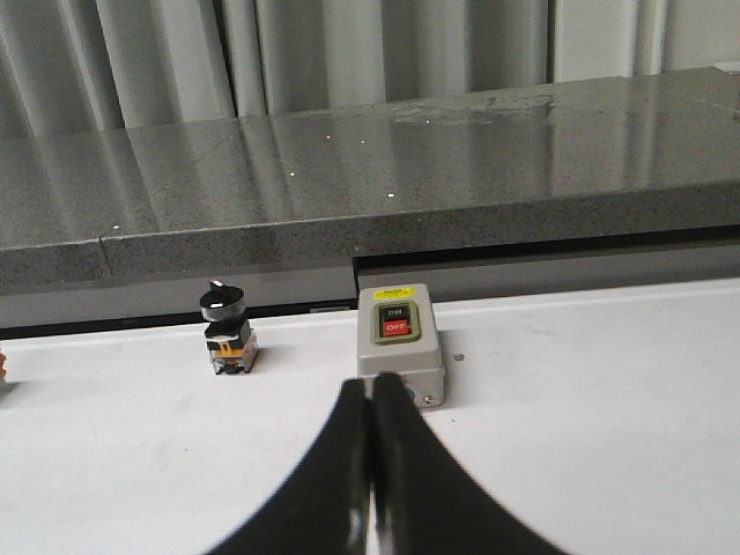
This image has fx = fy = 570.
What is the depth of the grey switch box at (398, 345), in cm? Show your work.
True size ≈ 5.7 cm
Edges: (357, 345), (441, 345)
Apparent size = 441 − 357 = 84 px
Distance = focal length × true size ÷ apparent size = 570 × 5.7 ÷ 84 = 38.7 cm
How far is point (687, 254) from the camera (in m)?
0.51
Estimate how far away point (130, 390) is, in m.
0.46
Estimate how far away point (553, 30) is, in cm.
103.6
